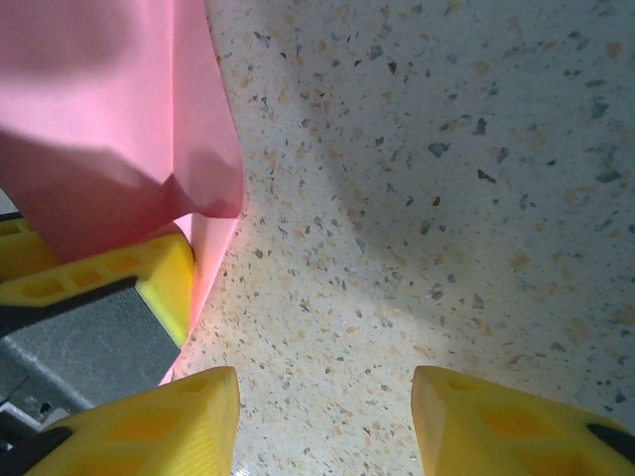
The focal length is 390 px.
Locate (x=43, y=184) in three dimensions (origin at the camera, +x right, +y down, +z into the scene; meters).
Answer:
(-0.091, -0.019, 0.127)

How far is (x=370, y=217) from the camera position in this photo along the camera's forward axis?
0.333 feet

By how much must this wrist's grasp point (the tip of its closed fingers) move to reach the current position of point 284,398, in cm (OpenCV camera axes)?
(-1.4, 2.4, 5.3)

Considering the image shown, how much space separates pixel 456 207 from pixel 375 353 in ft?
0.163

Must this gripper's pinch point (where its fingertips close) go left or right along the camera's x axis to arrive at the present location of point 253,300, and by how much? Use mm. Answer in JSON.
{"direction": "left", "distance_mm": 25}

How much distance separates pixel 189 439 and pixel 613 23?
9.7cm

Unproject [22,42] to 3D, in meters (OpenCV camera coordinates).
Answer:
(-0.084, -0.057, 0.109)

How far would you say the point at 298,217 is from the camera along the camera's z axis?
0.118 meters

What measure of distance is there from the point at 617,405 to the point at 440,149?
6.3 centimetres

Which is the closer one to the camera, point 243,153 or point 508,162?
point 508,162

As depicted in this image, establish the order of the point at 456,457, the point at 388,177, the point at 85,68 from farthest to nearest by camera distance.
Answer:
the point at 85,68 > the point at 388,177 > the point at 456,457

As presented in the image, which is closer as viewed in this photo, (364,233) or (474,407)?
(474,407)

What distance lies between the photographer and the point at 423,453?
84 millimetres

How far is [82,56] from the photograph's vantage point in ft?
0.389

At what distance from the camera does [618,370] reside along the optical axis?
0.246ft

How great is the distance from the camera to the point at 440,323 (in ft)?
0.318

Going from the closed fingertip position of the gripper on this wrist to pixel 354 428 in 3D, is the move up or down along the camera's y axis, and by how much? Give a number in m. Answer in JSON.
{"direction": "down", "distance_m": 0.026}

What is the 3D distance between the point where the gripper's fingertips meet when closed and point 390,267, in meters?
0.034

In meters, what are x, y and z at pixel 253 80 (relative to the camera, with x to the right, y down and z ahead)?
(-0.019, -0.048, 0.114)

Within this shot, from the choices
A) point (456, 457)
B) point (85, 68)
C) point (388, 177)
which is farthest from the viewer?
point (85, 68)

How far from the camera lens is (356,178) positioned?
0.101 m

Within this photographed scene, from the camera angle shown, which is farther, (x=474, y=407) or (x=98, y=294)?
(x=98, y=294)

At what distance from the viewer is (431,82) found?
83 mm

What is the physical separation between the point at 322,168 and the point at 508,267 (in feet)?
0.174

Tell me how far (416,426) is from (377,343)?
27 mm

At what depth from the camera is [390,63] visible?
0.287 ft

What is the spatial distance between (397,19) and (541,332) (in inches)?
2.93
